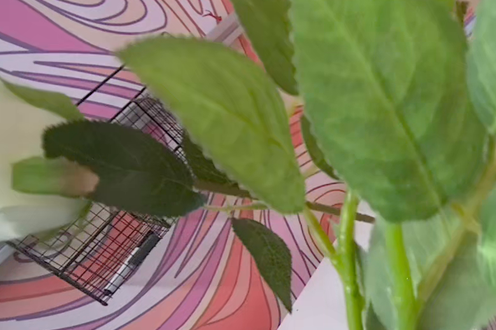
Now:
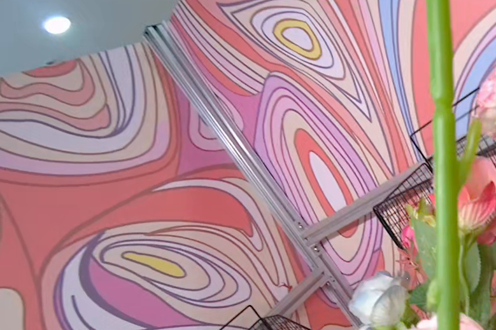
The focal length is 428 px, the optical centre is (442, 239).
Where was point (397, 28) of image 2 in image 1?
out of view
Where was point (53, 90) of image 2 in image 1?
out of view
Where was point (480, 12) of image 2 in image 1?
out of view
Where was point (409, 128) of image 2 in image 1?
out of view
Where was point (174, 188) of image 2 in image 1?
out of view
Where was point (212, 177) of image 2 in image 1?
out of view
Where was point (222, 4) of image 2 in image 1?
out of view
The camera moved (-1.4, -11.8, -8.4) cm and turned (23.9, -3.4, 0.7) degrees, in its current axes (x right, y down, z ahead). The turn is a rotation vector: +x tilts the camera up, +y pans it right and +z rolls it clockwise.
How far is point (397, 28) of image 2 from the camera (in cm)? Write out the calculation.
In image 1: out of view, so can't triangulate
Estimated depth ≈ 65.2 cm
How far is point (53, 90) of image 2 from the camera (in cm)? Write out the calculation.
In image 1: out of view, so can't triangulate
Estimated depth ≈ 73.4 cm
